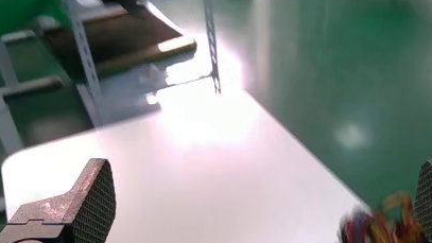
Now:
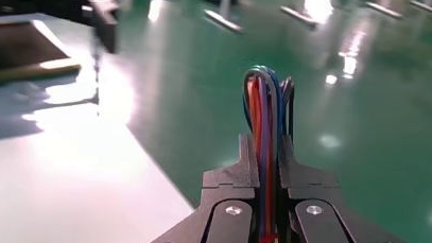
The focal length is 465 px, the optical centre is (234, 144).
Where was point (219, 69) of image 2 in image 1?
[330, 32]
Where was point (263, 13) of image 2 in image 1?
out of view
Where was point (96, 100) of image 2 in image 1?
[214, 74]
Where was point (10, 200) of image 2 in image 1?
[148, 174]
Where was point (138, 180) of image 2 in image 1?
[268, 148]
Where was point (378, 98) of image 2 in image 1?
out of view
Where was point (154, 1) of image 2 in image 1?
out of view
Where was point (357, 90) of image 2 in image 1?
out of view
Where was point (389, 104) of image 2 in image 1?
out of view
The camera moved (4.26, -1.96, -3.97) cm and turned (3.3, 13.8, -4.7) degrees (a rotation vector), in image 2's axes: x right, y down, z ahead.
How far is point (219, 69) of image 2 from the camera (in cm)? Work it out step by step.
Same point in image 1: (330, 32)
Lens distortion: small
Without the rotation = (330, 32) rotated by (-3.3, -13.8, 4.7) degrees = (224, 66)
Shift in x = 224 - 219 = 5 px, too small to triangulate
Depth ~ 330.1 cm
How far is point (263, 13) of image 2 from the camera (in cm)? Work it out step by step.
Same point in image 1: out of view, so can't triangulate
Depth ~ 459.7 cm
